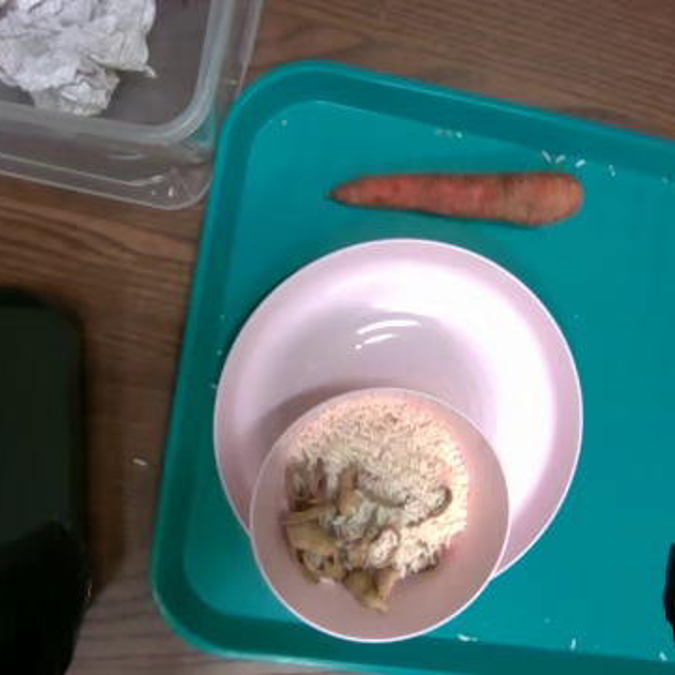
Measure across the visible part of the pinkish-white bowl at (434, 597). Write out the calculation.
Actual size ≈ 12.6 cm
Opposite edges: (250, 515), (509, 515)
Size in pixels = 509 − 250 = 259 px
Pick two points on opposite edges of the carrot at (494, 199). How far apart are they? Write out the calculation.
Actual size ≈ 12.3 cm
Opposite edges: (334, 199), (582, 199)
Size in pixels = 582 − 334 = 248 px
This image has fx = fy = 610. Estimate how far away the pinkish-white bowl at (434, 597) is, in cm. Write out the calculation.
Depth = focal length × actual size ÷ size in pixels = 610 × 12.6 ÷ 259 = 29.7 cm
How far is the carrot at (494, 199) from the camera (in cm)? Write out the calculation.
Depth = focal length × actual size ÷ size in pixels = 610 × 12.3 ÷ 248 = 30.3 cm
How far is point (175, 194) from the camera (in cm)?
30.0
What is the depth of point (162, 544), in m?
0.300
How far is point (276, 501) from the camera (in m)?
0.300
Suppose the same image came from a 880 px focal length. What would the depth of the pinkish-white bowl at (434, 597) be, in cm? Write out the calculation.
Depth = focal length × actual size ÷ size in pixels = 880 × 12.6 ÷ 259 = 42.8 cm
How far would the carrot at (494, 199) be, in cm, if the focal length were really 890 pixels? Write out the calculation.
Depth = focal length × actual size ÷ size in pixels = 890 × 12.3 ÷ 248 = 44.1 cm
